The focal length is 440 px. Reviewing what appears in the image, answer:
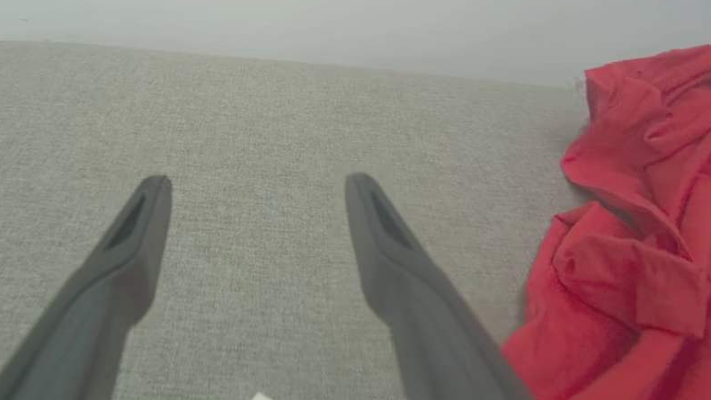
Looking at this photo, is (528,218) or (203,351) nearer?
(203,351)

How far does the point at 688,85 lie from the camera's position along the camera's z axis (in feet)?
0.929

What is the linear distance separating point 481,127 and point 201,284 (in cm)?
23.4

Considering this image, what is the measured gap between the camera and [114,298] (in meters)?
0.068

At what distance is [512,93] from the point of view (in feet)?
1.315

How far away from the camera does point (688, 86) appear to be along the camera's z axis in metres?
0.283

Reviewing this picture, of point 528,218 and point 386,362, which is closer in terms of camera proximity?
point 386,362

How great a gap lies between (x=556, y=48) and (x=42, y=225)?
0.616 m

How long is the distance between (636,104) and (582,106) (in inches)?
5.12

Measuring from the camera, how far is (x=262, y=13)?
523mm

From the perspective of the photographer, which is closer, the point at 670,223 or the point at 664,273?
the point at 664,273

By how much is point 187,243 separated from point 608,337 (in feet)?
0.614

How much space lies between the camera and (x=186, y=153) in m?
0.247

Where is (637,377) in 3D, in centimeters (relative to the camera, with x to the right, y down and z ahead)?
(9.4, 5.9, 16.9)

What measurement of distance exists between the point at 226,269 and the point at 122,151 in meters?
0.106

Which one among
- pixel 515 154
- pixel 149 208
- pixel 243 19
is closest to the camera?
pixel 149 208

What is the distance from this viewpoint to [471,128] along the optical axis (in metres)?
0.330

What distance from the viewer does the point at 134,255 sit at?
7.2cm

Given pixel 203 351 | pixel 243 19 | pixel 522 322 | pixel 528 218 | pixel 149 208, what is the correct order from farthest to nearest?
pixel 243 19 > pixel 528 218 > pixel 522 322 > pixel 203 351 > pixel 149 208

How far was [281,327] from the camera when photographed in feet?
0.600

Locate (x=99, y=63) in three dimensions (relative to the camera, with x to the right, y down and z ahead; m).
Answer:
(-0.209, -0.111, 0.320)

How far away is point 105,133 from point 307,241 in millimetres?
146

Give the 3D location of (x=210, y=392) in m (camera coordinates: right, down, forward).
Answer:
(-0.053, 0.070, 0.160)
